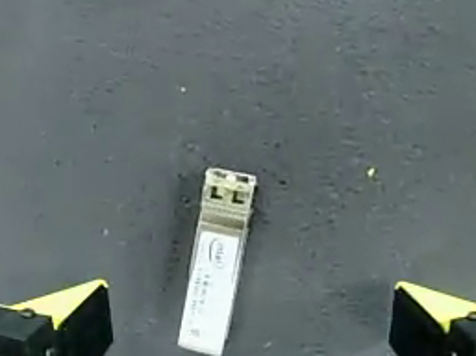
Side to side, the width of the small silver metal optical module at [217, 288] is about 1.5 cm.
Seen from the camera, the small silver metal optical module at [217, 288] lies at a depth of 10.5 cm.
